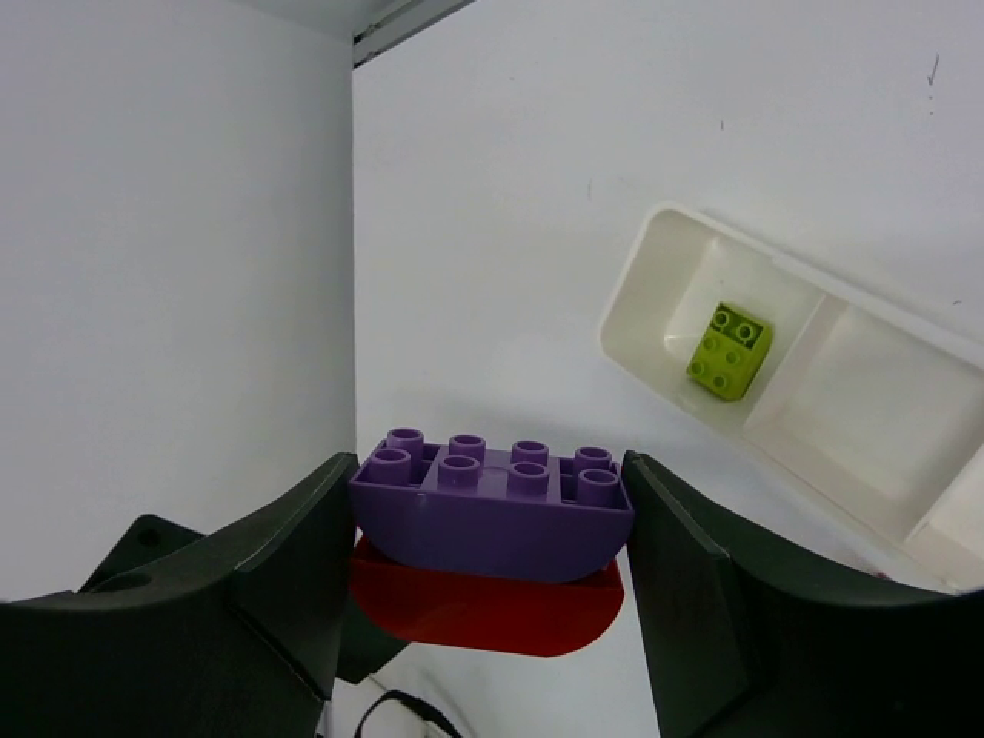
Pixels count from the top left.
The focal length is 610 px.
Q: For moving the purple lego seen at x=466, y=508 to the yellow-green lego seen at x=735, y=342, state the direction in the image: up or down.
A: up
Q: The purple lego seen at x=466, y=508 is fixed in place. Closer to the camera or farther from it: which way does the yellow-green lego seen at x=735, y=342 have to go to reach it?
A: closer
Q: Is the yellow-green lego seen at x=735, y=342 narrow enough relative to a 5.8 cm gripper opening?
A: yep
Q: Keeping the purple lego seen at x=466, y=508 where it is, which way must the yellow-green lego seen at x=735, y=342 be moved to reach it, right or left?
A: left
